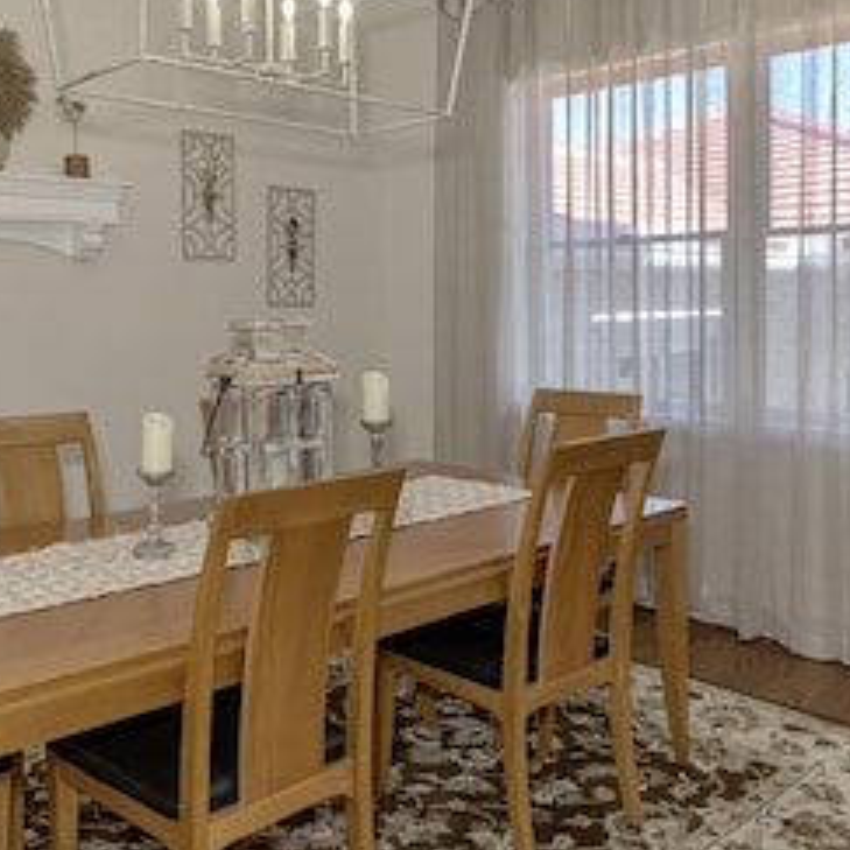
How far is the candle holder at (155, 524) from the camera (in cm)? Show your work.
Edge pixels: (147, 467), (147, 560)
True span ~ 22.1 cm
Apparent span = 560 - 467 = 93 px
Focal length ~ 1020 px
Depth = focal length * true span / apparent span = 1020 * 22.1 / 93 = 242.4 cm
